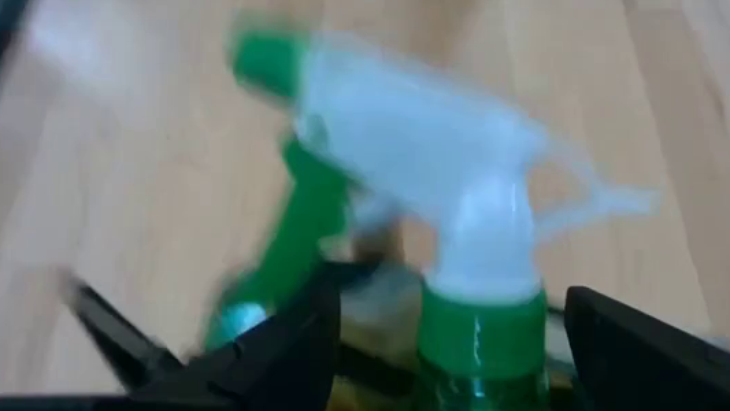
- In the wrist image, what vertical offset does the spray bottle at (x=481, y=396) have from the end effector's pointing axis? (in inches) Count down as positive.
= 0.4
